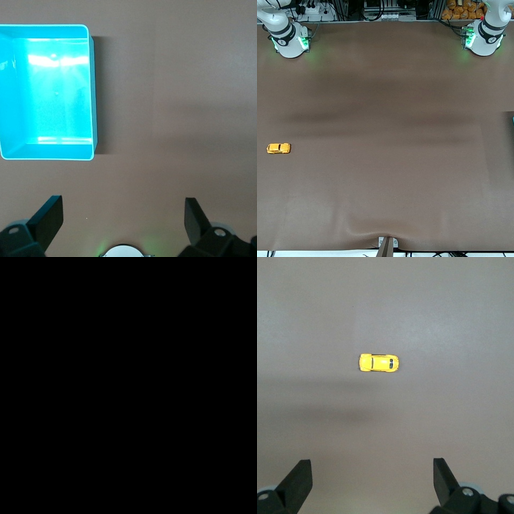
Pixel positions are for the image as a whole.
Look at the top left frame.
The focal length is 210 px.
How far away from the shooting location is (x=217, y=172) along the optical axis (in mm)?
634

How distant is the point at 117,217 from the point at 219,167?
36.7 cm

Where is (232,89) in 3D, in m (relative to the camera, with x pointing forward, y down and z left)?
(0.575, -0.110, -0.294)

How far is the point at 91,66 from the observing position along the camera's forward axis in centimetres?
52.3

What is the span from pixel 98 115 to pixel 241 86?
1.371ft

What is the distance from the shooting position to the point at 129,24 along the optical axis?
1.799ft

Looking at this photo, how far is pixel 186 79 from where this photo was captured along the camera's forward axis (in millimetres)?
574

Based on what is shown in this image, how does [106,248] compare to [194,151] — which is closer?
[194,151]

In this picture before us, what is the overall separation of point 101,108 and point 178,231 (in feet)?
1.58

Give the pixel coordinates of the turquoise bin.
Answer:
(33, 25)

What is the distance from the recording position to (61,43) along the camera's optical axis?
22.33 inches

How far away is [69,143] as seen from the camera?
63.2 centimetres

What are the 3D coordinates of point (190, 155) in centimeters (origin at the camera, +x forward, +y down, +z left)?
(62.4, 8.1, -18.9)

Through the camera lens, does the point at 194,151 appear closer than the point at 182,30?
No

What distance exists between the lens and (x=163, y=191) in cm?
65.6

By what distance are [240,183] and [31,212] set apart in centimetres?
68.4

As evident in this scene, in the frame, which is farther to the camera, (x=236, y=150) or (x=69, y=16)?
(x=236, y=150)

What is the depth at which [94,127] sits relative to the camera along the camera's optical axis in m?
0.57
